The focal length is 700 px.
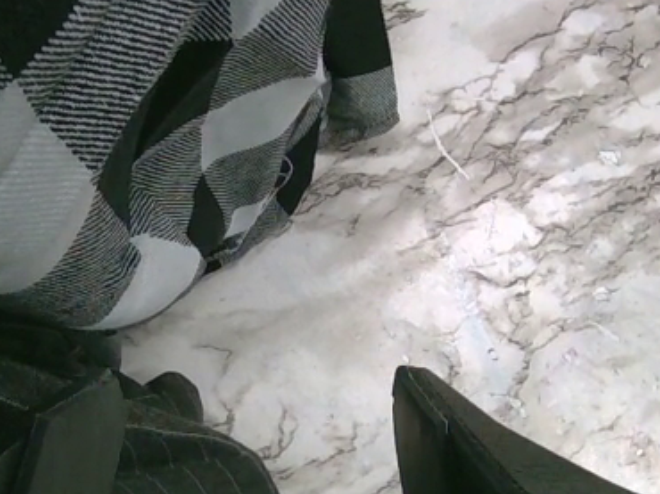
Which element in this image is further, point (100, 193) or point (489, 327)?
point (489, 327)

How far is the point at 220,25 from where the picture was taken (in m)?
0.116

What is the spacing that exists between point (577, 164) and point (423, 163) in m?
0.076

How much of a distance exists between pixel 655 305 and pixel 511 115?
4.50 inches

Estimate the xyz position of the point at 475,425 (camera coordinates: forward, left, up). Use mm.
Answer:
(106, -22, -27)

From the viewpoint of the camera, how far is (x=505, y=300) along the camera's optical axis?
330mm

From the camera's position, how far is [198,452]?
0.210 metres

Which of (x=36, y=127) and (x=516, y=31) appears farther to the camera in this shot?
(x=516, y=31)

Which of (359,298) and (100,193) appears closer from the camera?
(100,193)

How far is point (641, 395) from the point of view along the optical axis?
1.073 feet

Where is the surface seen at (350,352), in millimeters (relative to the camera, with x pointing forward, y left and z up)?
(316, -9, -48)

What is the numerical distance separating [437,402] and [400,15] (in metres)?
0.279

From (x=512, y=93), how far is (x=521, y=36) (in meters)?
0.031

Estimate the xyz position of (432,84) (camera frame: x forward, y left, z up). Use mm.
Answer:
(351, -50, 79)

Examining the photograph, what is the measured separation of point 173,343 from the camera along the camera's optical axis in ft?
1.011

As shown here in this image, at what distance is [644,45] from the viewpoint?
370mm

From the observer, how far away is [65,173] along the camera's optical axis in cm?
9.5

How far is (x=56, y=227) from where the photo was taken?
0.101 metres

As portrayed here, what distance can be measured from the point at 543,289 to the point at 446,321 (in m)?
0.049

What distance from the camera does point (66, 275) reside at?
11.2 cm

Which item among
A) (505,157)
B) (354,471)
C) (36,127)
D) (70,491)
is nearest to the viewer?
(36,127)

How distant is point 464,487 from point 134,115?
7.2 cm

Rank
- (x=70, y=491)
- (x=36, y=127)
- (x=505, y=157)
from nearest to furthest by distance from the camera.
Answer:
(x=36, y=127)
(x=70, y=491)
(x=505, y=157)
